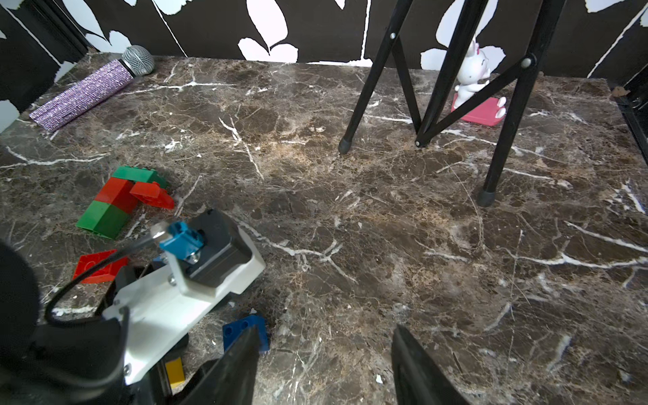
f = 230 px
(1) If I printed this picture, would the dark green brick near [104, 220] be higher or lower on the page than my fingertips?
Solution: higher
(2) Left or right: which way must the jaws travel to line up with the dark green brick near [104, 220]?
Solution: left
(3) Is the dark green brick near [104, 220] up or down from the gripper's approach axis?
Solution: down
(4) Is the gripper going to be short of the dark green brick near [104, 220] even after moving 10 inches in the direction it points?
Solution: no
